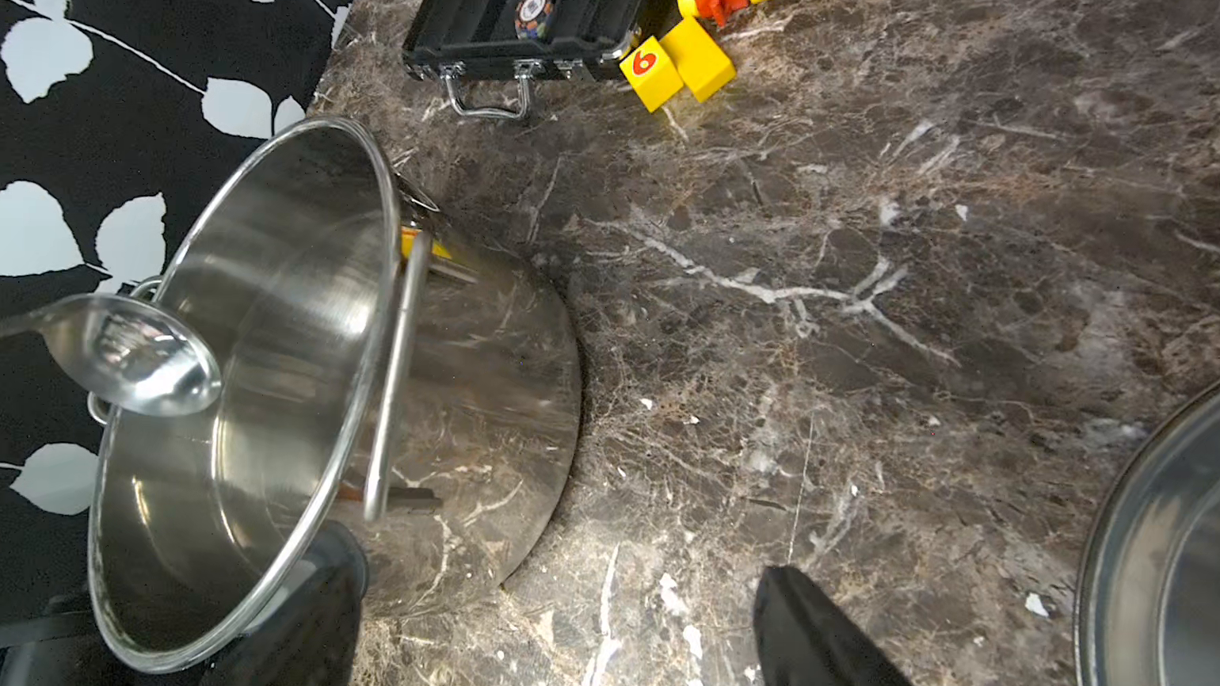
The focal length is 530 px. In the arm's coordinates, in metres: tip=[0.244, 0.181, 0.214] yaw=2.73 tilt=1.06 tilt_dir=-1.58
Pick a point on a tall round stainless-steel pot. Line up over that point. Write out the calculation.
Tall round stainless-steel pot: at (478, 403)
Where the gripper would land: (805, 582)
Offset right in the picture ≈ -0.107 m
Offset up in the picture ≈ 0.069 m
Picture right, in the arm's axes = (cos(yaw), sin(yaw)) = (cos(2.73), sin(2.73)) = (-0.916, 0.400)
Picture up, in the arm's axes = (-sin(yaw), cos(yaw)) = (-0.400, -0.916)
Move = offset right * picture right + offset up * picture up = -0.107 * (-0.916, 0.400) + 0.069 * (-0.400, -0.916) = (0.070, -0.106) m
New position = tip + move = (0.244, 0.181) + (0.070, -0.106) = (0.314, 0.075) m
Distance to move = sqrt(0.070^2 + (-0.106)^2) = 0.127 m
Already lined up (within 0.02 m)? 0.127 >= 0.02, so no
